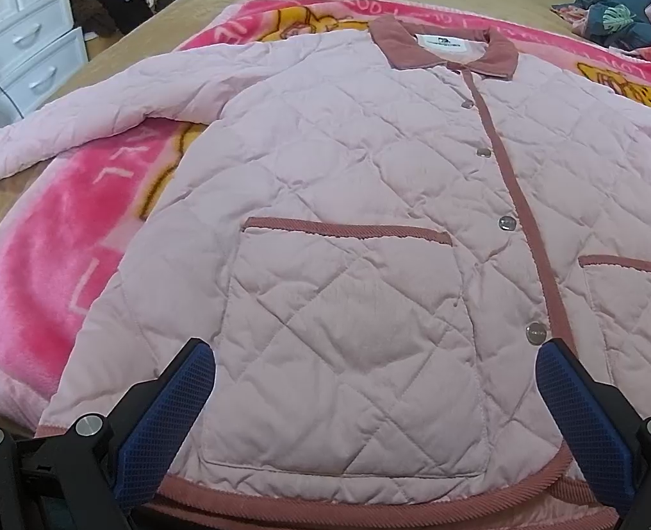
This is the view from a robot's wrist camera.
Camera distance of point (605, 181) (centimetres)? 31.6
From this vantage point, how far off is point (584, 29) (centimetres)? 71.7
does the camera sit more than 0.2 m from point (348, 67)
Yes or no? Yes
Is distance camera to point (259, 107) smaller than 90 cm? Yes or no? Yes
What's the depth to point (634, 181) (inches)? 12.3
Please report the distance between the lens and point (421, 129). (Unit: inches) 14.5
